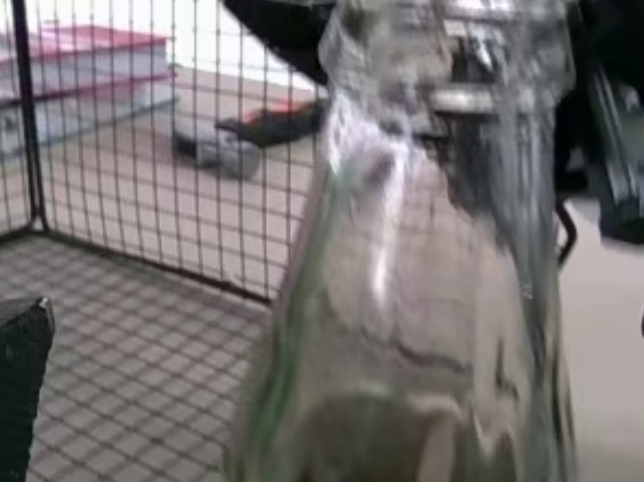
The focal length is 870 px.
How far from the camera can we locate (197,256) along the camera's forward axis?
43.6 cm

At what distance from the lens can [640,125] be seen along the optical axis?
0.156m

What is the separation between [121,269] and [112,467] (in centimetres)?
16.1

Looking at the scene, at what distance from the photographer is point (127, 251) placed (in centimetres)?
44.1

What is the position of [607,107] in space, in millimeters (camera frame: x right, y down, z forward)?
(51, -24, 156)

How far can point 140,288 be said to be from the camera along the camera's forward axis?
0.408 meters

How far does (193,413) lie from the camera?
12.45 inches

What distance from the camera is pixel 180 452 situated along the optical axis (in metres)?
0.292

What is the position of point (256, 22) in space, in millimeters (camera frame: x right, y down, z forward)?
(-15, -49, 196)

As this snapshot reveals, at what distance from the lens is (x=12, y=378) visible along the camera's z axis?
0.086 m

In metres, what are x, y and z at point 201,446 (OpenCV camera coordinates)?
(-0.042, 0.072, 0.297)

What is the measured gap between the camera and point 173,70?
0.697 metres

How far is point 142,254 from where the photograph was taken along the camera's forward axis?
1.437 ft
